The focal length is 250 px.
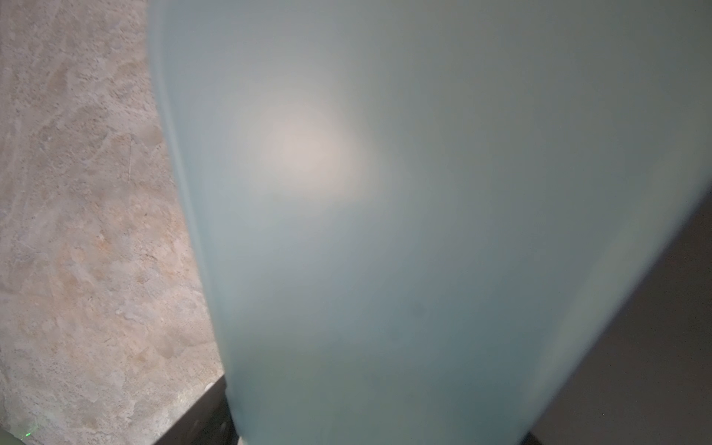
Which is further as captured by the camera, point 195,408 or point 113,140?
point 113,140

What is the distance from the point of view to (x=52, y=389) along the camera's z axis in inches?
7.63

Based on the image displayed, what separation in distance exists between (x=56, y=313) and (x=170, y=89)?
7.02 inches

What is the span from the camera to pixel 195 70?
0.444ft

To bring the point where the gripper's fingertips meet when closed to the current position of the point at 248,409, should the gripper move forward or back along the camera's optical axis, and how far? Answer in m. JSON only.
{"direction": "back", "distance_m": 0.026}

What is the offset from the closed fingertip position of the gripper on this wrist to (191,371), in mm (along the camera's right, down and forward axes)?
(-99, 30, 65)

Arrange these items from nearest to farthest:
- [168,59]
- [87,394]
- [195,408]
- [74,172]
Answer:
[195,408] → [168,59] → [74,172] → [87,394]

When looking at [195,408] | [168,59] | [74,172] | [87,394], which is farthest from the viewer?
[87,394]

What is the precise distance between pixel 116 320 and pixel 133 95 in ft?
0.451

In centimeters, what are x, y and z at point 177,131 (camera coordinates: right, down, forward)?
(-9.5, -5.5, 14.1)

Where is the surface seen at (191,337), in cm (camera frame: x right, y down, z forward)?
(-9.6, 5.9, 15.7)

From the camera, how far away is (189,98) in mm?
138

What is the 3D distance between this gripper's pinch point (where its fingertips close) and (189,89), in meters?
0.158

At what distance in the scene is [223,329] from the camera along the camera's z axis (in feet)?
0.474

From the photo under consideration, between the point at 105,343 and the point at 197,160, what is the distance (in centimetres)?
14.3

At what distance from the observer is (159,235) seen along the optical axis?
0.505 ft

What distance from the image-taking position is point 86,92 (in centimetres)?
15.5

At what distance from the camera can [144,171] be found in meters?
0.152

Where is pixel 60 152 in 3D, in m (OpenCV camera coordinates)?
(-0.189, -0.052, 0.166)

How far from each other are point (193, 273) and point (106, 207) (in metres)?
0.074

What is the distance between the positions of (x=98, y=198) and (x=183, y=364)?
0.115 m

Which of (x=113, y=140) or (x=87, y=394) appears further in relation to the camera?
(x=87, y=394)

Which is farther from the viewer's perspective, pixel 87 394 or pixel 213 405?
pixel 87 394

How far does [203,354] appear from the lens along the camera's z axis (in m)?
0.156

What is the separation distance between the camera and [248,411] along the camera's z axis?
0.226 ft

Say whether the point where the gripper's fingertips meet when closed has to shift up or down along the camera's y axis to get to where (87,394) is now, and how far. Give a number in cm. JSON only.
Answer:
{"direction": "down", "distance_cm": 6.0}
